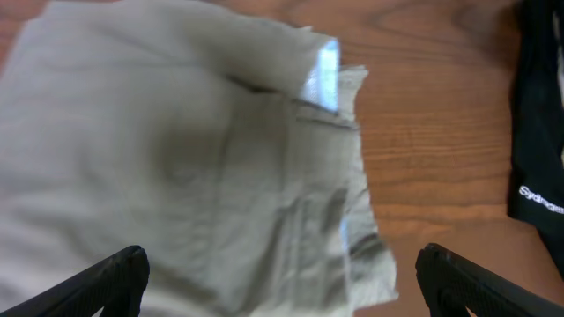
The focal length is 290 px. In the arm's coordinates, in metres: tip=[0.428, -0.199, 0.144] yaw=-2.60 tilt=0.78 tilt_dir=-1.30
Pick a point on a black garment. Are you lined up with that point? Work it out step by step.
Black garment: at (538, 175)
Going straight down, the gripper lands at: (234, 250)
Offset right in the picture ≈ 0.331 m
Offset up in the picture ≈ 0.081 m
Picture right, in the arm's axes = (cos(yaw), sin(yaw)) = (cos(-2.60), sin(-2.60)) = (-0.857, -0.516)
Picture up, in the arm's axes = (-sin(yaw), cos(yaw)) = (0.516, -0.857)
Move = offset right × picture right + offset up × picture up = 0.331 × (-0.857, -0.516) + 0.081 × (0.516, -0.857) = (-0.242, -0.240) m
Goal = tip + move = (0.428, -0.199) + (-0.242, -0.240) = (0.186, -0.439) m
Length of the move = √((-0.242)² + (-0.240)²) = 0.341 m
Lined up (within 0.02 m)? 0.341 ≥ 0.02, so no
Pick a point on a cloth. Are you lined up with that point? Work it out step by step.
Cloth: at (173, 157)
Going straight down, the gripper lands at: (234, 250)
Offset right in the picture ≈ -0.057 m
Offset up in the picture ≈ 0.076 m
Picture right, in the arm's axes = (cos(yaw), sin(yaw)) = (cos(-2.60), sin(-2.60)) = (-0.857, -0.516)
Picture up, in the arm's axes = (-sin(yaw), cos(yaw)) = (0.516, -0.857)
Move = offset right × picture right + offset up × picture up = -0.057 × (-0.857, -0.516) + 0.076 × (0.516, -0.857) = (0.088, -0.036) m
Goal = tip + move = (0.428, -0.199) + (0.088, -0.036) = (0.516, -0.235) m
Length of the move = √(0.088² + (-0.036)²) = 0.095 m
Lined up (within 0.02 m)? 0.095 ≥ 0.02, so no
